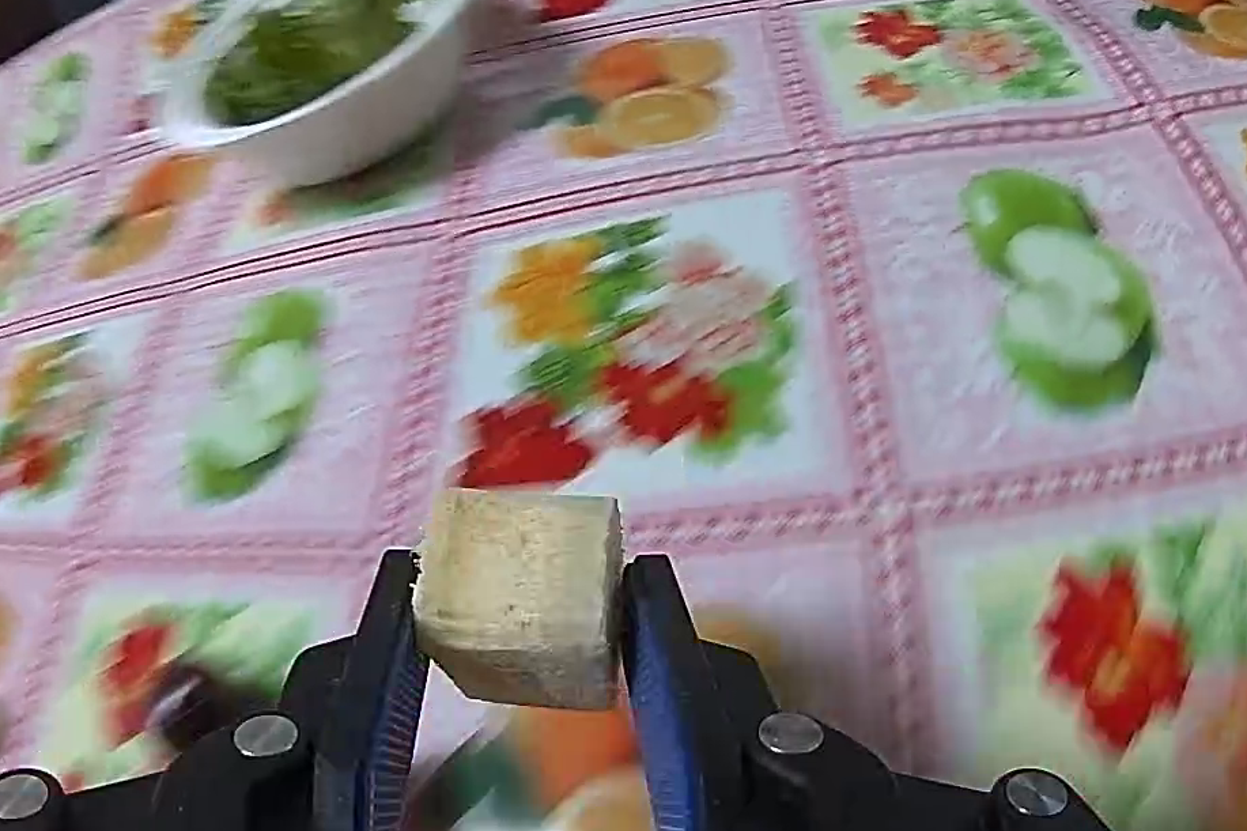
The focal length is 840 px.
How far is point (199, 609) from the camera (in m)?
0.22
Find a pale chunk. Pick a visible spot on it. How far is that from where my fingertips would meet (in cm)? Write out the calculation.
Where the fingertips would meet: pixel (526, 591), depth ≈ 12.9 cm
Pale chunk: pixel (516, 593), depth ≈ 11.0 cm
Ahead = object depth − fingertip depth = 11.0 − 12.9 = -1.9 cm
Right of the fingertips ≈ -0.2 cm
Down from the fingertips ≈ -0.5 cm
Straight-line distance = √(ahead² + right² + down²) = √((-1.9)² + (-0.2)² + (-0.5)²) = 2.0 cm
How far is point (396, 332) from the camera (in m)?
0.27
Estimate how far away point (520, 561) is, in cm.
11.3
